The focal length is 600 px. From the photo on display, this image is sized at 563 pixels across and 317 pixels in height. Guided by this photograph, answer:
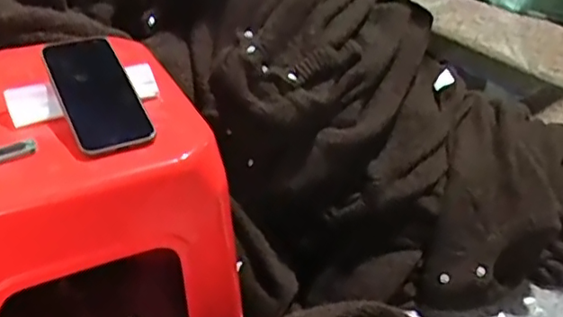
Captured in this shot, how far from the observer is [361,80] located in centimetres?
102.6

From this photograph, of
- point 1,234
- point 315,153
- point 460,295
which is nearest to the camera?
point 1,234

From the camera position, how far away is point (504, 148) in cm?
108.6

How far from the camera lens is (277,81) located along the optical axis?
0.953 metres

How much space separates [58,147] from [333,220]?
1.796 ft

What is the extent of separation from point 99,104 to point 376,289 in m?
0.658

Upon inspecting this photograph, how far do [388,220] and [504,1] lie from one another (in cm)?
184.8

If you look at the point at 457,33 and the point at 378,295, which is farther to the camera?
the point at 457,33

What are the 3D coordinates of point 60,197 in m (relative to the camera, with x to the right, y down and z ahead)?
(-0.201, 0.036, 0.545)

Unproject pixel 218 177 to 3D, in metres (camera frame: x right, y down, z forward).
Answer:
(-0.067, 0.020, 0.632)

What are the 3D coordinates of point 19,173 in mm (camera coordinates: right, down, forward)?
(-241, 14, 550)

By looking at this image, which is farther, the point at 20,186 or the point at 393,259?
the point at 393,259

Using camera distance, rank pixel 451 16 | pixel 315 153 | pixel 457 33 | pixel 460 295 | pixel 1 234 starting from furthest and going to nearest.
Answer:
pixel 451 16
pixel 457 33
pixel 460 295
pixel 315 153
pixel 1 234

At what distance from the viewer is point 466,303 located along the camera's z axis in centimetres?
108.4

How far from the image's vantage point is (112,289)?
0.992 m

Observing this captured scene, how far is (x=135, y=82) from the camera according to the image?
65.6cm

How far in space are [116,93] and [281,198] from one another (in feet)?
1.421

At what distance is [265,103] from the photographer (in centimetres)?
94.2

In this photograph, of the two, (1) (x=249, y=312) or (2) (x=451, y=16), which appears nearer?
(1) (x=249, y=312)

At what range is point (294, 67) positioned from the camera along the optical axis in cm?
96.8

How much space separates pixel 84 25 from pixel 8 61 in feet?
0.446

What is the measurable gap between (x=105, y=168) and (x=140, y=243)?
85 millimetres

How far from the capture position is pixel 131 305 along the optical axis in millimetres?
1002
